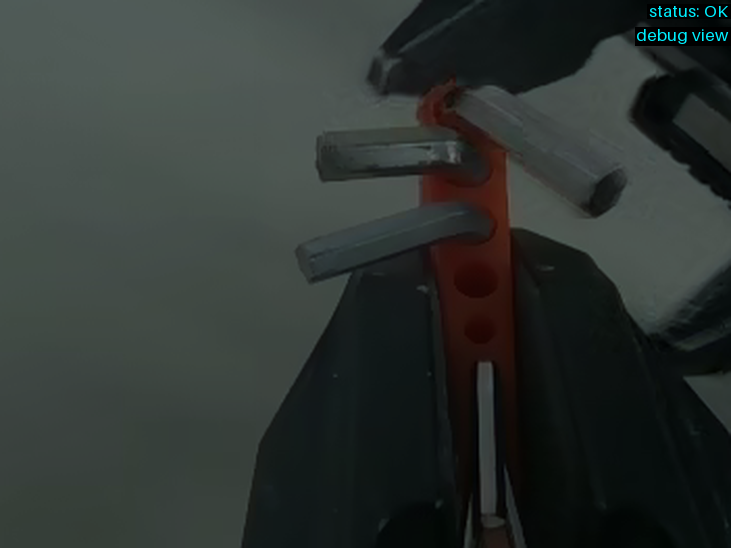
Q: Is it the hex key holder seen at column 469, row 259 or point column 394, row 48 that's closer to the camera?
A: The hex key holder seen at column 469, row 259
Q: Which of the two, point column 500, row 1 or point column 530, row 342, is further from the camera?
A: Point column 500, row 1
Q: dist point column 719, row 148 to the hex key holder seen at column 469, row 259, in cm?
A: 9.4 cm
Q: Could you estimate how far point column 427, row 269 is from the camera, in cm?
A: 8.1 cm
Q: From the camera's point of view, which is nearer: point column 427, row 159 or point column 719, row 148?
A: Point column 427, row 159
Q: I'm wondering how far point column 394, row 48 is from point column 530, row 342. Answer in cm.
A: 4.8 cm
